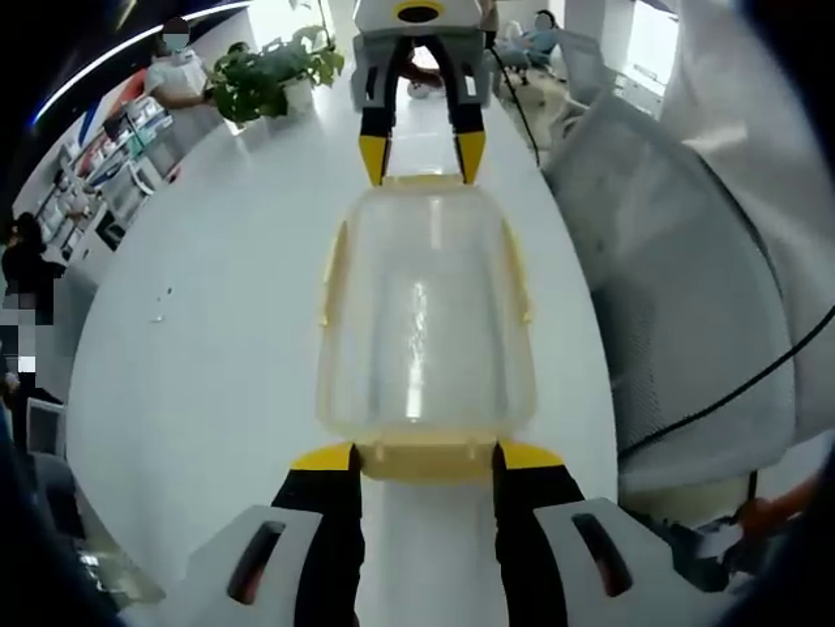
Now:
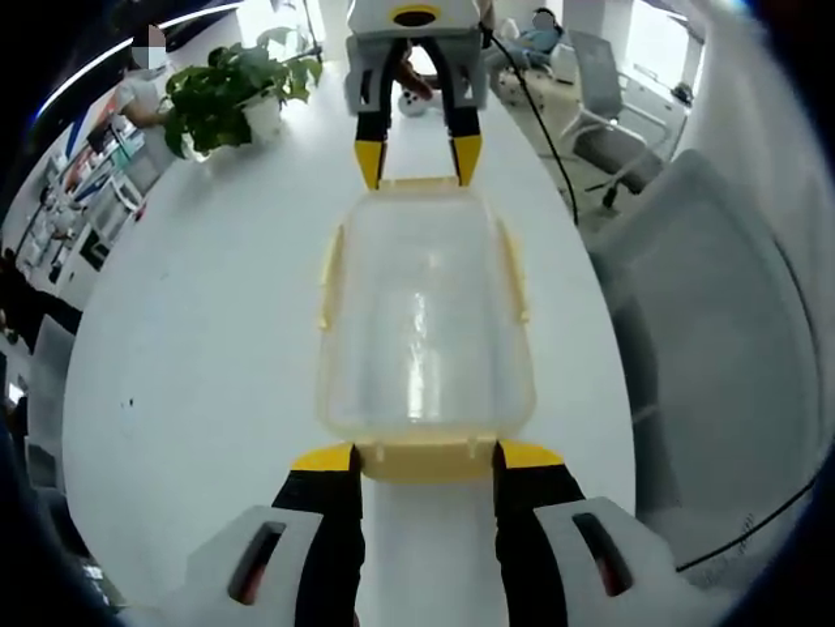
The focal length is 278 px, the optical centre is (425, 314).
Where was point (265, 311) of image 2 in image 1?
[308, 205]
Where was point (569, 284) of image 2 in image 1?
[525, 187]
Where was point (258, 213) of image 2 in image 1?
[300, 157]
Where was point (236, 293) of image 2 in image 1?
[284, 199]
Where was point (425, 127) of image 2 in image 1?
[428, 105]
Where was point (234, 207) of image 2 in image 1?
[277, 155]
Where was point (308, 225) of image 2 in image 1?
[341, 160]
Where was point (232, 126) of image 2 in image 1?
[274, 99]
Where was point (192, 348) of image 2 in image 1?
[241, 236]
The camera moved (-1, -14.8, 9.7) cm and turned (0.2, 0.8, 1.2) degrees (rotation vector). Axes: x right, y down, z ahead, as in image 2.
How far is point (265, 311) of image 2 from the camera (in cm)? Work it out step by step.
Same point in image 1: (308, 205)
Lens distortion: too large to triangulate
Depth ≈ 25.1 cm
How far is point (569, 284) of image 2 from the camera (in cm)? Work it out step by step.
Same point in image 1: (525, 187)
Lens distortion: too large to triangulate
Depth ≈ 24.6 cm
